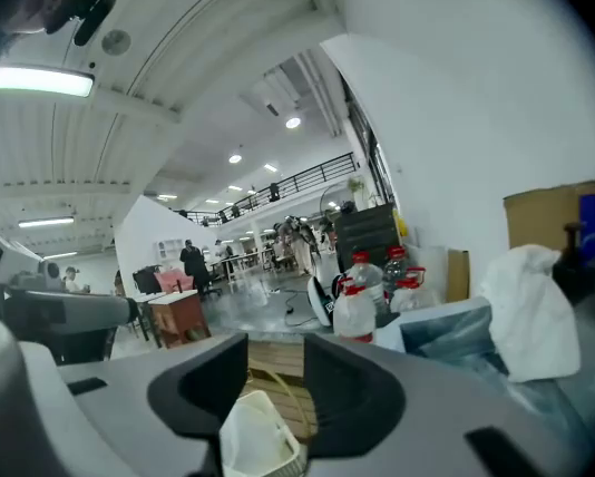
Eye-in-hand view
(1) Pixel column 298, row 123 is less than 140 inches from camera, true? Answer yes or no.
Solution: No.
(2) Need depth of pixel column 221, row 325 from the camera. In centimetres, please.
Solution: 173.7
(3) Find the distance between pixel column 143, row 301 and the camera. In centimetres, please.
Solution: 170.7
